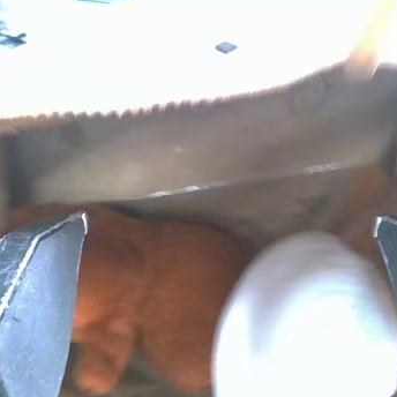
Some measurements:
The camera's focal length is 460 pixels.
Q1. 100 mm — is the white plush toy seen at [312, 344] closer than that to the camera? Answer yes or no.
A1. no

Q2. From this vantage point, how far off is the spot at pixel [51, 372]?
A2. It's 79 mm away.

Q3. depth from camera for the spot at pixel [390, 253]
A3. It's 104 mm away.

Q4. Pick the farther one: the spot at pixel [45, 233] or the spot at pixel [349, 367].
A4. It would be the spot at pixel [349, 367].

